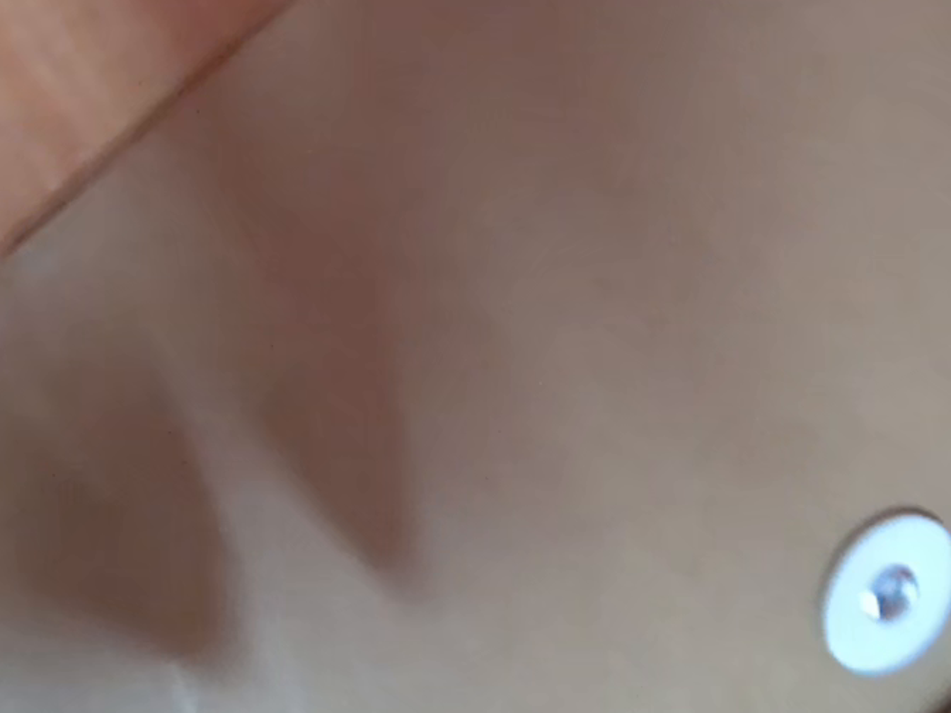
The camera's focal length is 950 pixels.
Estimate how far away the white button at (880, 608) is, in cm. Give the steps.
Actual span ≈ 2.4 cm
Opposite edges: (845, 666), (935, 521)
Span in pixels = √((935 - 845)² + (666 - 521)²) = 171 px
Depth = focal length · actual span / span in pixels = 950 · 2.4 / 171 = 13.3 cm
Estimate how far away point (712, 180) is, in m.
0.116
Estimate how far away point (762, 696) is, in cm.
13.8
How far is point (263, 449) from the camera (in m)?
0.106
